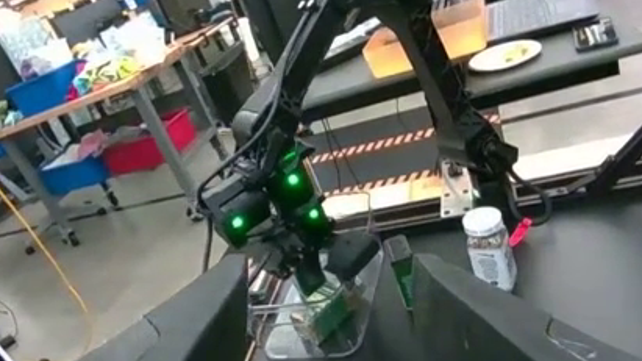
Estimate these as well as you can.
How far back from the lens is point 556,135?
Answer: 262.2 centimetres or so.
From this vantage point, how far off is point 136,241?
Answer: About 340.4 centimetres from the camera.
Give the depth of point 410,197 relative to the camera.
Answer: Close to 91.2 centimetres.
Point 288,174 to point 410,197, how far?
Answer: approx 36.1 centimetres
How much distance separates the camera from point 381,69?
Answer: I'd say 113.7 centimetres.
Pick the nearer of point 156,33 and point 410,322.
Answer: Point 410,322 is in front.
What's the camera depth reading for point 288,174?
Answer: I'd say 61.2 centimetres.
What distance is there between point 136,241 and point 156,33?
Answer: The distance is about 140.4 centimetres.
